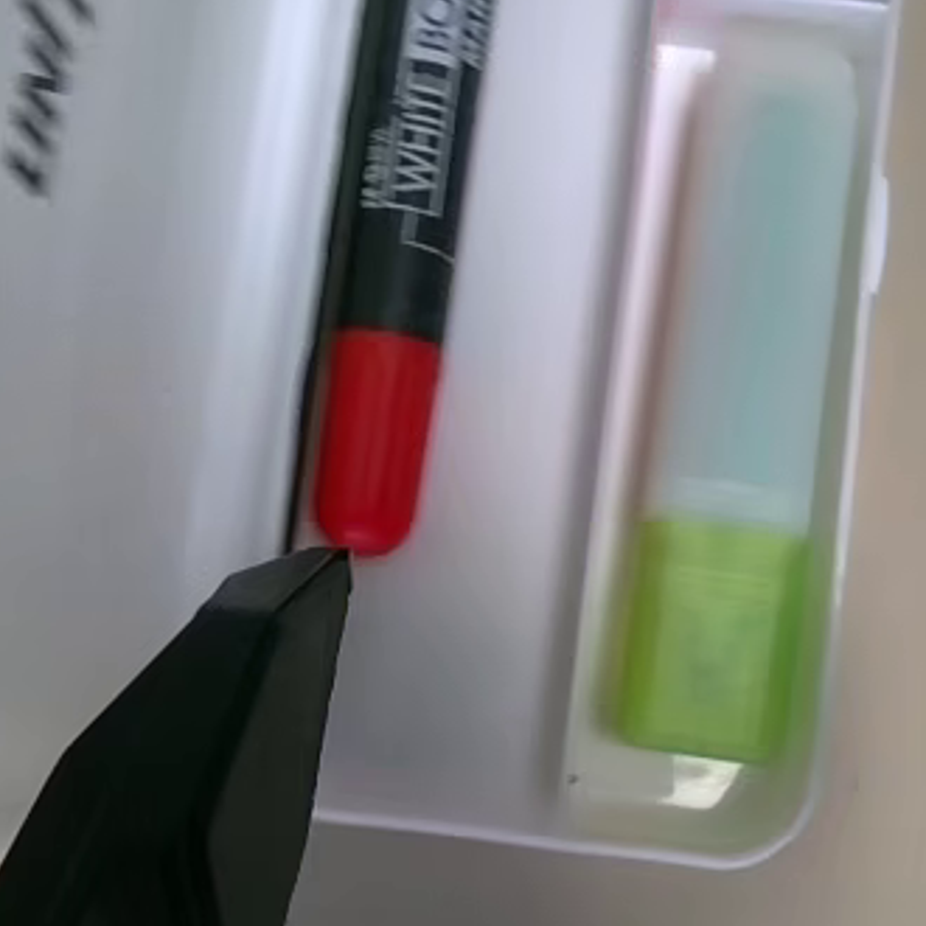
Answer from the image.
Q: Estimate the pale green highlighter's real width, not how big it looks in the image.
A: 2.6 cm
Q: Give the true size of the pale green highlighter along its longest axis.
A: 11.8 cm
